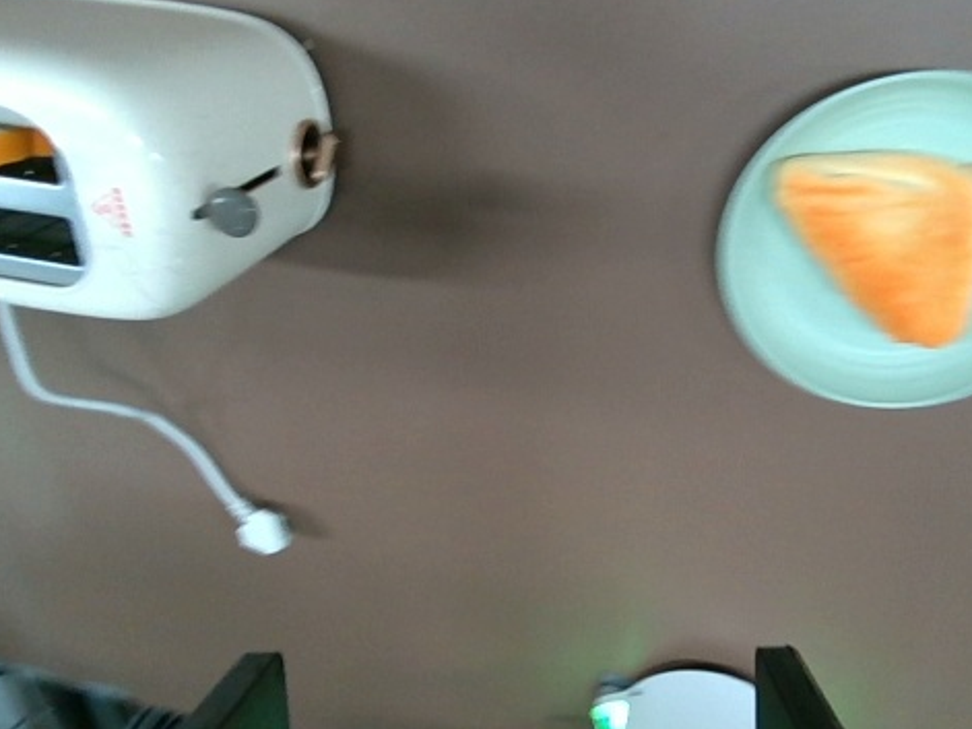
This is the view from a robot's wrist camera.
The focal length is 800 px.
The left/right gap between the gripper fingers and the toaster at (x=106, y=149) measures 0.200 m to the left.
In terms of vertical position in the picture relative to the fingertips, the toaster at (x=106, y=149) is further up.
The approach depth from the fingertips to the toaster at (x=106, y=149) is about 0.209 m.
